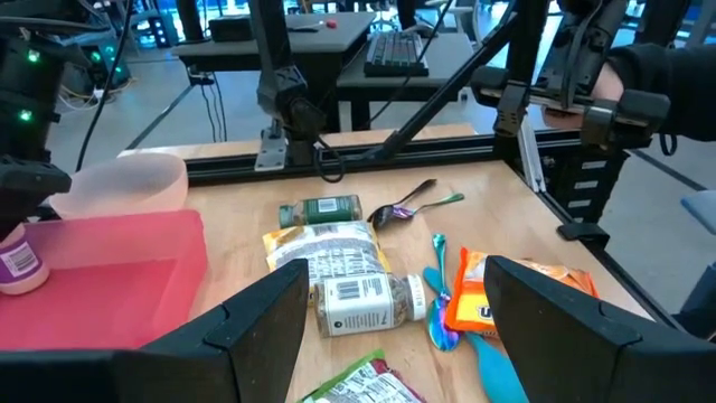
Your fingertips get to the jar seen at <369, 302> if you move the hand 0.1 inches left, 5.9 inches down and 7.7 inches forward.
